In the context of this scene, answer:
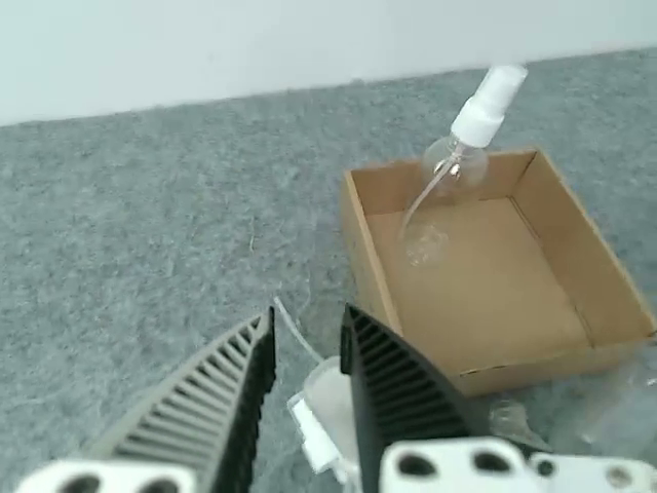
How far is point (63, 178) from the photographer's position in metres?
0.358

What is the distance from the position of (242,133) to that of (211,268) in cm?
14.1

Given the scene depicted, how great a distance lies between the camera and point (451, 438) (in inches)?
3.18

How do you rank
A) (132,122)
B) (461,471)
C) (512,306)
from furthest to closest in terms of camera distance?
1. (132,122)
2. (512,306)
3. (461,471)

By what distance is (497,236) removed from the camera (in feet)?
1.132

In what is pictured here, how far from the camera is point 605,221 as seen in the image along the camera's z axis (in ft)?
1.253

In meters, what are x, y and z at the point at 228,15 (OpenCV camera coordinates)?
(-0.087, -0.203, 0.403)

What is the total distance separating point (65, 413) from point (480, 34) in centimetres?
48.7

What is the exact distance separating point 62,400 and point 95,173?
18.0cm

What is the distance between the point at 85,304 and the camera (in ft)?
0.963

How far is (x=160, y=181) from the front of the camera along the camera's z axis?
1.174ft

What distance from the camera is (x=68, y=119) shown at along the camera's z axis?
398 mm

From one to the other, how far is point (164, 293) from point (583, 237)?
27.6 cm

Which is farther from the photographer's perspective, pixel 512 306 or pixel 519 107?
pixel 519 107

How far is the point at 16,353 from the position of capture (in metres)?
0.273

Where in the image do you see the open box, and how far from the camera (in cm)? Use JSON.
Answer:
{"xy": [503, 298], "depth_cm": 31.6}

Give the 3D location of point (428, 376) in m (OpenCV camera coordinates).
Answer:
(0.021, 0.026, 0.097)

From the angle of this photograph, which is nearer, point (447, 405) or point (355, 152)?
point (447, 405)
